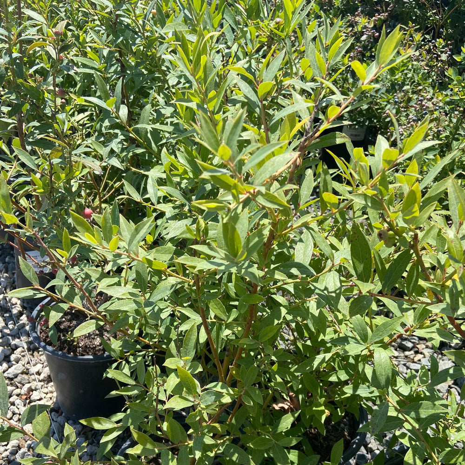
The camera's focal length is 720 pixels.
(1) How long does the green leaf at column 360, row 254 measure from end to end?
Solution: 0.08 m.
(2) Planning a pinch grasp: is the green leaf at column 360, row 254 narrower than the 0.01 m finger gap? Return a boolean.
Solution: False
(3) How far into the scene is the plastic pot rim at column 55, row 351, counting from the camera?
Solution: 1.41 m.
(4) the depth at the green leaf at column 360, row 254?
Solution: 0.94 m.
